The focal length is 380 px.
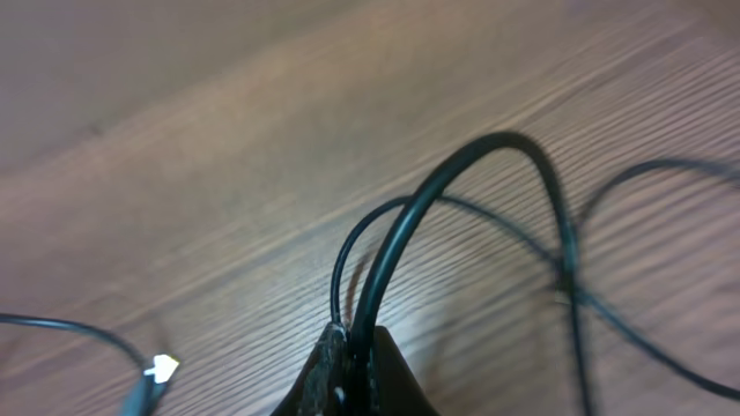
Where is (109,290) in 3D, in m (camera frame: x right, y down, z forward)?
(-0.178, 0.059, 0.257)

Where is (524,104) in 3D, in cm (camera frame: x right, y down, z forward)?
(11.3, -7.3, 26.7)

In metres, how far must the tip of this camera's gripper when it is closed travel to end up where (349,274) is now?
0.144

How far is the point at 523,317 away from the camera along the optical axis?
21.6 cm

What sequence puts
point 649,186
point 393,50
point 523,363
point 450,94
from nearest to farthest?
point 523,363
point 649,186
point 450,94
point 393,50

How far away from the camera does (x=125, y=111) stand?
312mm

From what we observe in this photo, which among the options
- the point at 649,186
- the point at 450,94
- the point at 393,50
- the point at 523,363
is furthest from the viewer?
the point at 393,50

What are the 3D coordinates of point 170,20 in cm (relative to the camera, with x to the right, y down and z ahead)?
(-17.6, -16.7, 33.4)

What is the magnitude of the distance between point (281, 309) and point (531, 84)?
23.5 centimetres

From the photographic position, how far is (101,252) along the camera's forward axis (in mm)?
268

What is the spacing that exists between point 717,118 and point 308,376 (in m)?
0.312

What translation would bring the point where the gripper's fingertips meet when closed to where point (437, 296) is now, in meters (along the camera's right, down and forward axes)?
(0.043, 0.020, 0.132)

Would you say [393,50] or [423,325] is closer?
[423,325]

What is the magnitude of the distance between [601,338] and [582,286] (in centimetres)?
2.9

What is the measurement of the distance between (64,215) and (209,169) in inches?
4.67

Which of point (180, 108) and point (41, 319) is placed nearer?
point (41, 319)

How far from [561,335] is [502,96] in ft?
0.542

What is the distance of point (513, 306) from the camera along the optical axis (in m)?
0.219

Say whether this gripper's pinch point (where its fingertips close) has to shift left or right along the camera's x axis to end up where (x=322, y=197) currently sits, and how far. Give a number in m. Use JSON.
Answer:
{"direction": "left", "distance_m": 0.031}

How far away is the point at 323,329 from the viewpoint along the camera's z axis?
8.97 inches

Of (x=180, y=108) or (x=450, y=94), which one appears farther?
(x=180, y=108)

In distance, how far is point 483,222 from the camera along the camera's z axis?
240 mm

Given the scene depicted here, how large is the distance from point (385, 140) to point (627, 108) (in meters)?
0.168

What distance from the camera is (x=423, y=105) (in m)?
0.278

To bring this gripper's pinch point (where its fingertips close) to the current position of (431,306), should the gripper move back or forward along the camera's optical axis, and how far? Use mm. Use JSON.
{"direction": "forward", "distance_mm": 130}

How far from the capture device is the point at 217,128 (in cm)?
29.5

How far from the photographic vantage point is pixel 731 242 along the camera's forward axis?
0.216m
